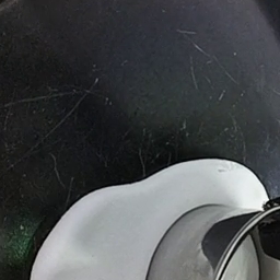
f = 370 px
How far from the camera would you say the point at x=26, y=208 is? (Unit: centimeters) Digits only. 9.0
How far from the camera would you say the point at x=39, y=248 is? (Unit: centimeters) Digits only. 9.2
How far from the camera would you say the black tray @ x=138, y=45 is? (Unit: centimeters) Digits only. 11.2
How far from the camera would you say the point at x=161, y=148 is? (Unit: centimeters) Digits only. 11.5
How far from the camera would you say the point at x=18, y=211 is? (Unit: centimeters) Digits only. 8.8
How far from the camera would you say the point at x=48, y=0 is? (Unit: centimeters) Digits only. 9.5
